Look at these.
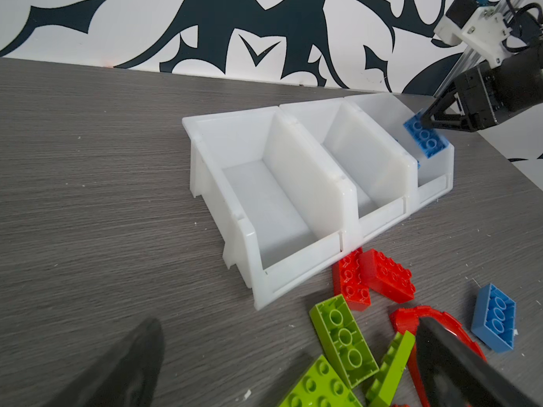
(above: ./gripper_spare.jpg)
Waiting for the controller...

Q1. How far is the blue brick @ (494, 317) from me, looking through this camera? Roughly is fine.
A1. roughly 29 centimeters

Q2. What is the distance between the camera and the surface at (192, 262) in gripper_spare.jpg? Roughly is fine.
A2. roughly 27 centimeters

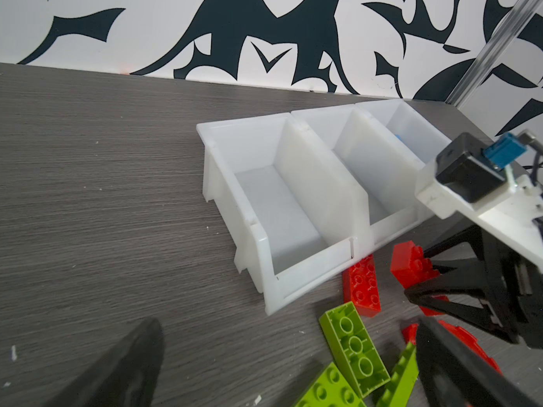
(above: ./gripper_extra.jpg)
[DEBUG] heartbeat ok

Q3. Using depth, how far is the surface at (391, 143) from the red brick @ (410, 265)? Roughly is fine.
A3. roughly 17 centimeters

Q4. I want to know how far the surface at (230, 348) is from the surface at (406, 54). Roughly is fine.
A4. roughly 68 centimeters

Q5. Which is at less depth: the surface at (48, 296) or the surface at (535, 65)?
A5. the surface at (48, 296)

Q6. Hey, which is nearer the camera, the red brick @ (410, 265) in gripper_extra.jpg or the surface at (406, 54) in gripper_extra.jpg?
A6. the red brick @ (410, 265) in gripper_extra.jpg

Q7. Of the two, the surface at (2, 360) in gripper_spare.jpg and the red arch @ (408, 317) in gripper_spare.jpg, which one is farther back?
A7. the red arch @ (408, 317) in gripper_spare.jpg

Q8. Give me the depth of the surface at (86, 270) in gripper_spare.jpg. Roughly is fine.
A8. roughly 24 centimeters

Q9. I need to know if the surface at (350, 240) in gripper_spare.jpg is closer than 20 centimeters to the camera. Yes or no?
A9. no

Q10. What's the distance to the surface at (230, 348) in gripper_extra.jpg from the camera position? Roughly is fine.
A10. roughly 23 centimeters

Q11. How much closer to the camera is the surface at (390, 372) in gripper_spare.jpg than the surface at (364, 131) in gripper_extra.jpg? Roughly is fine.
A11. 14 centimeters

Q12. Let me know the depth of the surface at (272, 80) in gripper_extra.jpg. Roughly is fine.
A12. roughly 55 centimeters

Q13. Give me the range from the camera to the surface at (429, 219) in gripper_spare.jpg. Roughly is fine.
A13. roughly 39 centimeters

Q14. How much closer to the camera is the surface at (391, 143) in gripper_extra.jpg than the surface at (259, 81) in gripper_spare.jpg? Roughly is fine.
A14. 21 centimeters

